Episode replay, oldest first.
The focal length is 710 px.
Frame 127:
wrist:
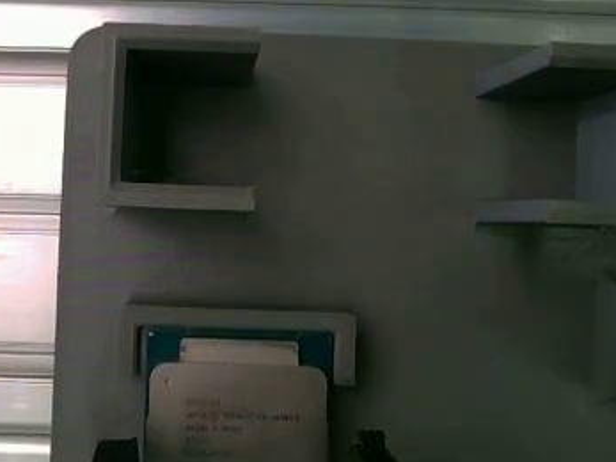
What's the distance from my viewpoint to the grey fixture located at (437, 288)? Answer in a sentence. The camera is 19.2 centimeters from the grey fixture located at (437, 288).
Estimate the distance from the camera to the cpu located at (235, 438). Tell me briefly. About 17.0 centimeters from the camera.
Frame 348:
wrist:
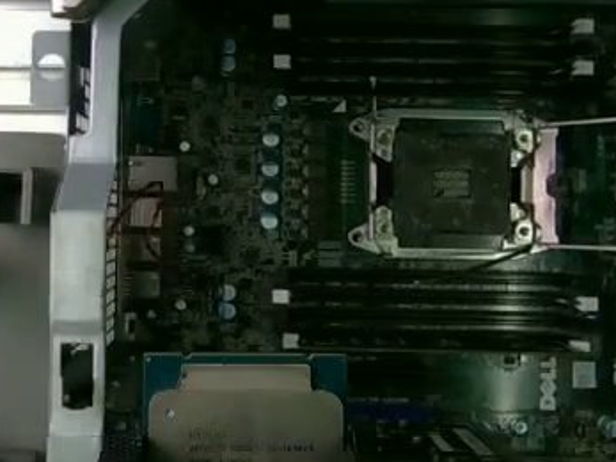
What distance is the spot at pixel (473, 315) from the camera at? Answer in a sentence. It's roughly 37.2 centimeters from the lens.
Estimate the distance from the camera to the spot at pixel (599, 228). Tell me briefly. Estimated at 38.0 centimeters.
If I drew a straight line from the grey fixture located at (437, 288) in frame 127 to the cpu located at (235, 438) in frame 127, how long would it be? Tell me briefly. About 6.5 centimeters apart.
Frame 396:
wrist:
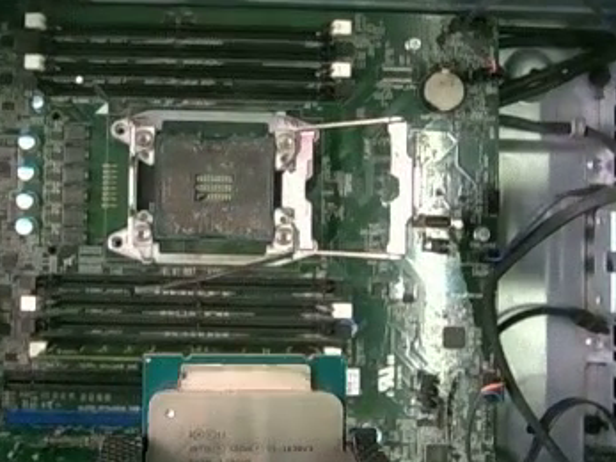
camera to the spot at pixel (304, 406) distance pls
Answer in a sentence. The spot at pixel (304, 406) sits about 15.6 centimeters away.
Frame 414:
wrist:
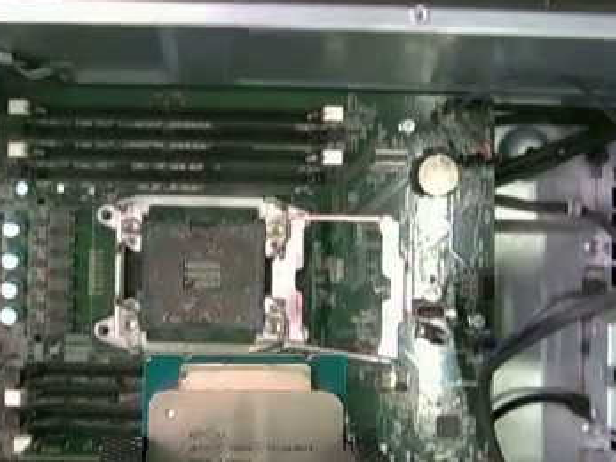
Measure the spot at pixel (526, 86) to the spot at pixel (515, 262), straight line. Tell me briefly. Just about 9.1 centimeters.
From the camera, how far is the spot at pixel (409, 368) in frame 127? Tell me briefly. Somewhere near 19.2 centimeters.
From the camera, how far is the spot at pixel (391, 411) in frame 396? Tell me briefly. 36.5 centimeters, roughly.
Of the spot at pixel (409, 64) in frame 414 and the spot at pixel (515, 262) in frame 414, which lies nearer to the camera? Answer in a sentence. I'd say the spot at pixel (409, 64) in frame 414.
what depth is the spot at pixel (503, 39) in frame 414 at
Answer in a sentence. I'd say 21.3 centimeters.
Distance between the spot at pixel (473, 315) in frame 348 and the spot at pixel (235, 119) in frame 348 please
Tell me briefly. 15.5 centimeters or so.
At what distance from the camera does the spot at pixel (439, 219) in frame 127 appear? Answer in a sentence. Its depth is about 19.2 centimeters.
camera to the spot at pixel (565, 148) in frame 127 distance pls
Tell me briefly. 19.6 centimeters, roughly.
